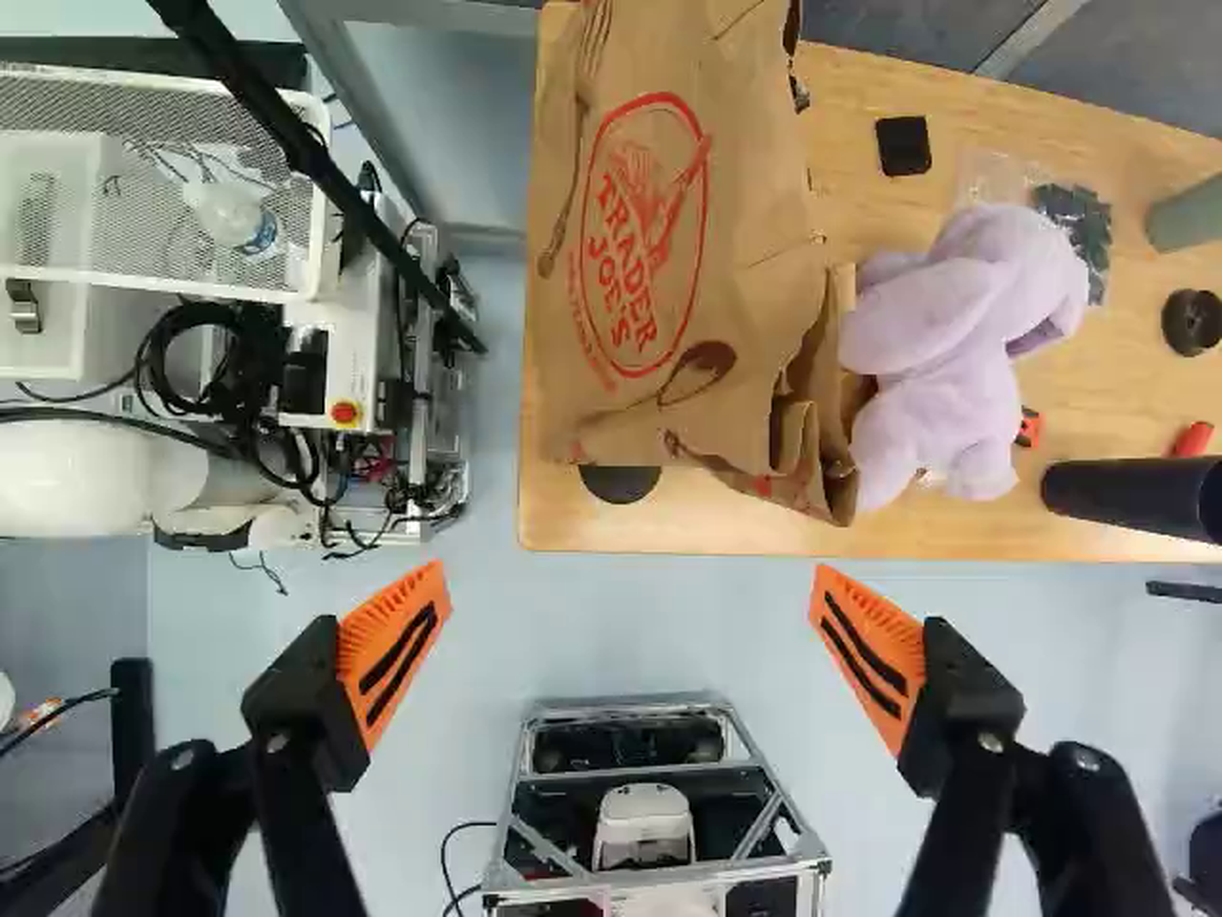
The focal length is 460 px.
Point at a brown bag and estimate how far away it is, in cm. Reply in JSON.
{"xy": [684, 329], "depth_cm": 29.1}
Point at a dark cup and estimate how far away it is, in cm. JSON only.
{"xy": [1152, 495], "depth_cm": 46.0}
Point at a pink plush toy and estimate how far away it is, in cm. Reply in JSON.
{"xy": [940, 323], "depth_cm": 40.6}
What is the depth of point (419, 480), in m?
0.772
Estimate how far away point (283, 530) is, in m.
0.700
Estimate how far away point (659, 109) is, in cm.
28.9
